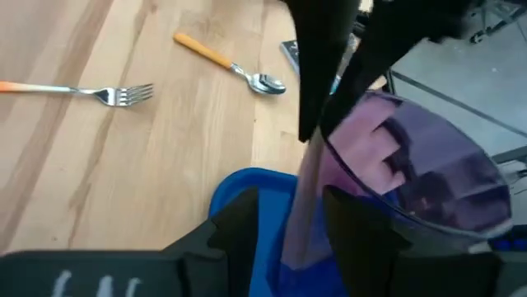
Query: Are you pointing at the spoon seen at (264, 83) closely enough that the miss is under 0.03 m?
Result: yes
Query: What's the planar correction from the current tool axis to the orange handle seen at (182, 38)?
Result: left: 0.139 m / up: 0.073 m
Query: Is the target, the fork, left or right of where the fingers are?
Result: left
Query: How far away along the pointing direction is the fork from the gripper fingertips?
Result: 0.247 m
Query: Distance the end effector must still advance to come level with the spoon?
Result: 0.351 m
